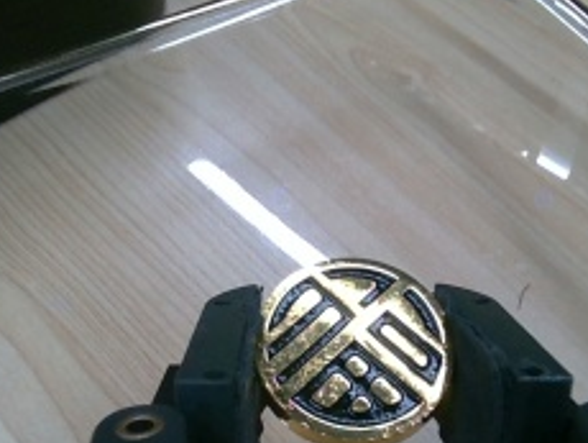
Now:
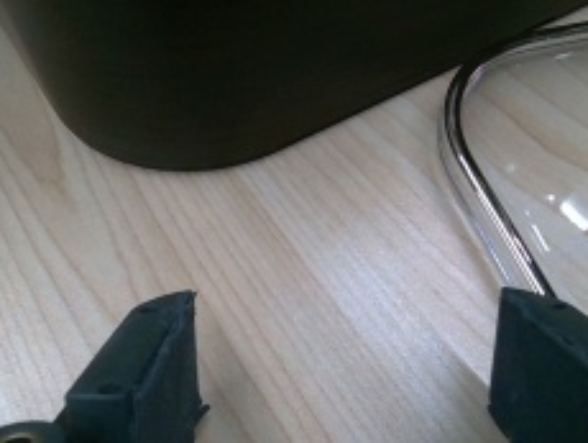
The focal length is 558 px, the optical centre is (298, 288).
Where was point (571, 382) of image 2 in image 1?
on the gripper
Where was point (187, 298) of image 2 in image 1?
on the gripper
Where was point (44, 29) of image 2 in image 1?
out of view
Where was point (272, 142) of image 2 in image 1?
out of view
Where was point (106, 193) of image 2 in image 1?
out of view
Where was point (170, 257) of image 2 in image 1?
out of view
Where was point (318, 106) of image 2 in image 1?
out of view
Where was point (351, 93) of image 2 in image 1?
out of view
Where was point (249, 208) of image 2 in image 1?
out of view
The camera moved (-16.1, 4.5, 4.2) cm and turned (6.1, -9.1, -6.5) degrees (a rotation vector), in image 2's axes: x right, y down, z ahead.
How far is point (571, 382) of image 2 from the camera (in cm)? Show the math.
Match in image 1: it moves with the camera, so can't triangulate
Depth ≈ 7.0 cm
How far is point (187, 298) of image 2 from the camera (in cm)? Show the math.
Match in image 1: it moves with the camera, so can't triangulate
Depth ≈ 8.8 cm
